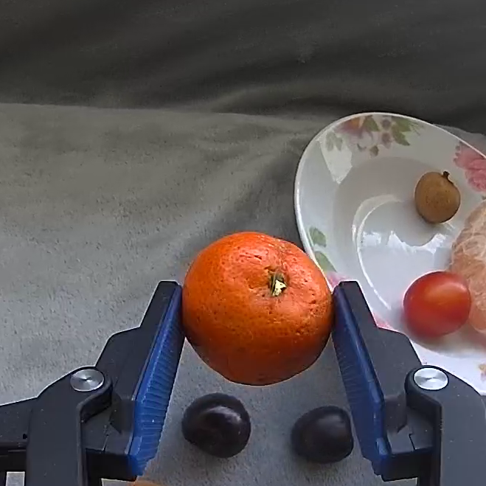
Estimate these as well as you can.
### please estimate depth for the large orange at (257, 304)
101 mm.

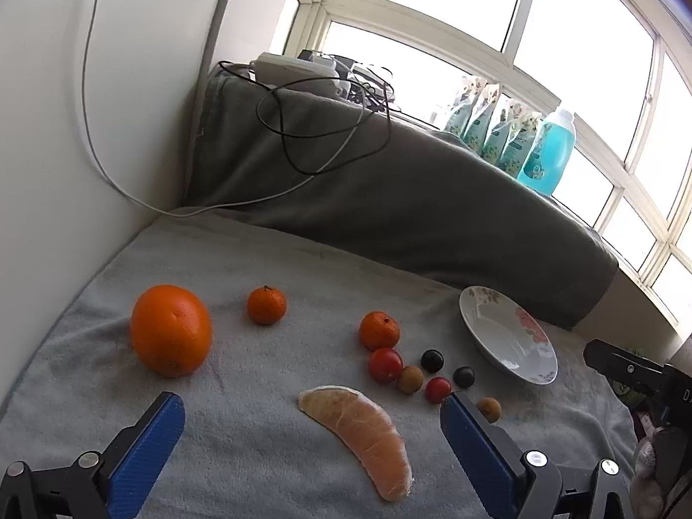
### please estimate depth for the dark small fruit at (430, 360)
288 mm.

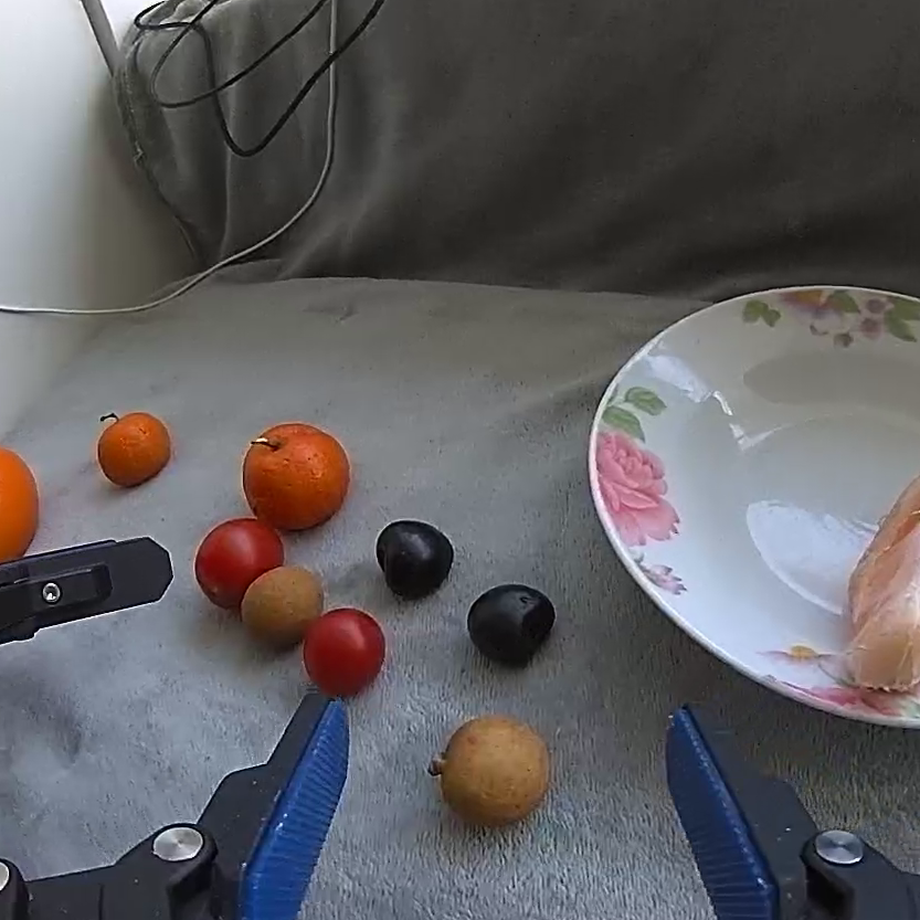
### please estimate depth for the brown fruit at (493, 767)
148 mm.

